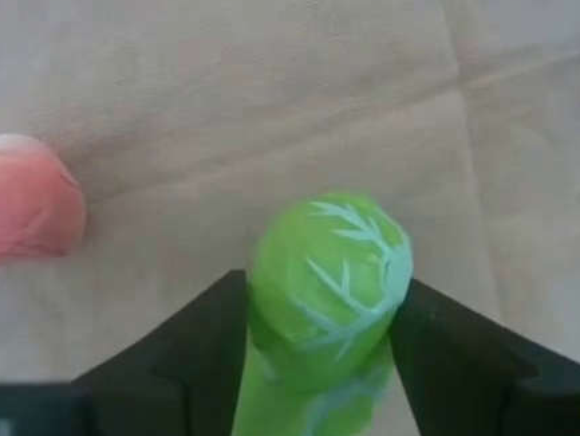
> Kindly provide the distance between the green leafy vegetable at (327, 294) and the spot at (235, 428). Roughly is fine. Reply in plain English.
Approximately 4 cm.
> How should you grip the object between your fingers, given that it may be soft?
Gently, with light, even pressure.
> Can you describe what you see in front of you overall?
A light green item with pale, branching vein markings sits between my two dark gripper fingers. Below is a beige cloth with visible creases, and a rounded pinkish-red object is partly in view at the left edge.
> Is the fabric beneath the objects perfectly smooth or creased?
Creased.
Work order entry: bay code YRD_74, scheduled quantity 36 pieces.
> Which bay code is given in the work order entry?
YRD_74
